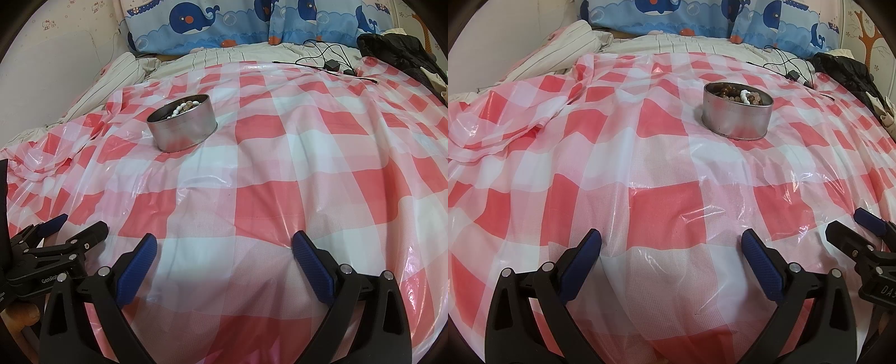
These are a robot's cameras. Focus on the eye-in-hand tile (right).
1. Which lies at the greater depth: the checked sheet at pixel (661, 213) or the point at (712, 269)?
I think the checked sheet at pixel (661, 213).
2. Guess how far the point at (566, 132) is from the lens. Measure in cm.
Around 16.5 cm.
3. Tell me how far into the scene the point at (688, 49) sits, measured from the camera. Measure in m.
Its depth is about 0.530 m.
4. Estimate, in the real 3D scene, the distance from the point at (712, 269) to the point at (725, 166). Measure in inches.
approx 3.6 in
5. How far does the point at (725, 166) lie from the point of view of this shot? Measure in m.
Somewhere near 0.150 m.
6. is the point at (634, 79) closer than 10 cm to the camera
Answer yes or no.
no
